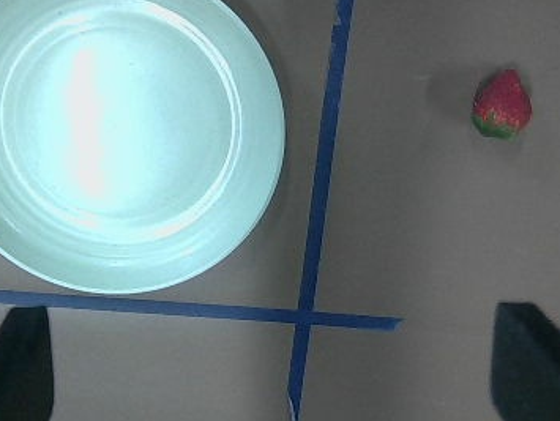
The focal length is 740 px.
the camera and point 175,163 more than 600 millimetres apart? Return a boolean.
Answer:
false
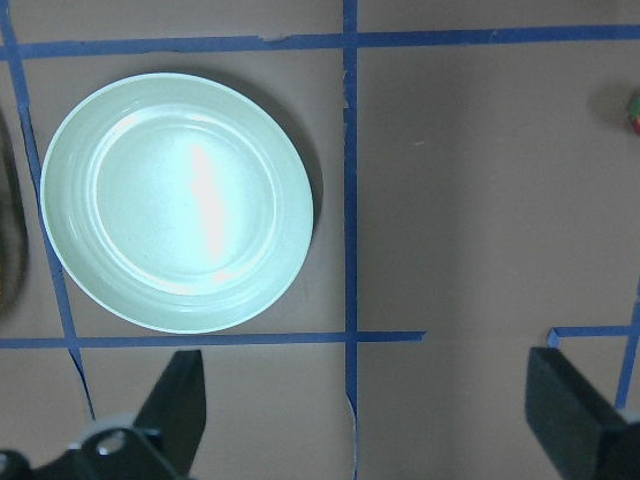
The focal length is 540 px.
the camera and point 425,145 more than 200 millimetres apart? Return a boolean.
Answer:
true
